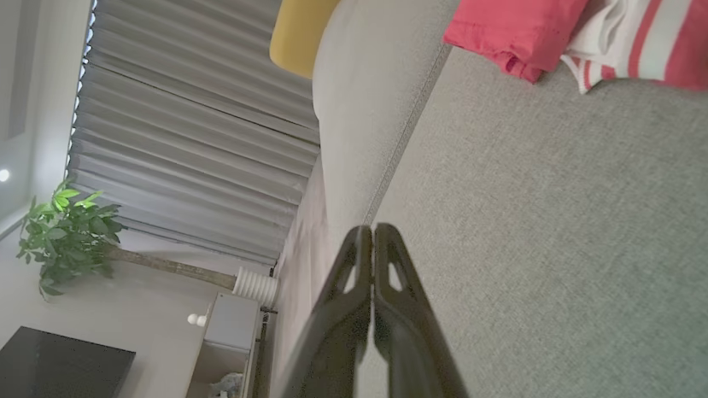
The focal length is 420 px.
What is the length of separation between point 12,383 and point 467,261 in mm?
3013

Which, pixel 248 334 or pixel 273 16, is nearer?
pixel 248 334

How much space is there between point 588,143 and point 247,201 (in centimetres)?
399.5

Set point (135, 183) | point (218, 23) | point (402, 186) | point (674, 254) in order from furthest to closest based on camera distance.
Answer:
point (135, 183) > point (218, 23) > point (402, 186) > point (674, 254)

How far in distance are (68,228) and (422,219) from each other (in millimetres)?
3482

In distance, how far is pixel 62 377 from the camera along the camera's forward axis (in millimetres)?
2439

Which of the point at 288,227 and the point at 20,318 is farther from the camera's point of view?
the point at 288,227

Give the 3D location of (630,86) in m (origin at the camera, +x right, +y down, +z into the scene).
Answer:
(0.112, -0.045, 0.165)

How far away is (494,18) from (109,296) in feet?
11.818

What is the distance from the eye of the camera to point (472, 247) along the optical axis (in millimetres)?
229

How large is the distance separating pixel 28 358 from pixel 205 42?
2.499 meters

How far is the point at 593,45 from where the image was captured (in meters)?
0.169

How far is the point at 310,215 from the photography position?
3.192m

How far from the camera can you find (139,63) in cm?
344.3

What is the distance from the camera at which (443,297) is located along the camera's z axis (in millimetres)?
241

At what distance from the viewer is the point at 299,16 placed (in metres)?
2.585

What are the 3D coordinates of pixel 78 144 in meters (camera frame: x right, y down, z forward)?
(-2.375, -0.468, 3.673)

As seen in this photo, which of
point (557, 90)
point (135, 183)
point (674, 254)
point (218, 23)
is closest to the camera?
point (674, 254)

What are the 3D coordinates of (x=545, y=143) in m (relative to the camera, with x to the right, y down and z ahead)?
(0.093, -0.027, 0.202)

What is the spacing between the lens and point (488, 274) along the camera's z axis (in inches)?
8.23

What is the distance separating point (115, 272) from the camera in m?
3.420

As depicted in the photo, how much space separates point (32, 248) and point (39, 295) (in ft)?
1.181

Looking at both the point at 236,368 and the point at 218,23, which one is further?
the point at 218,23
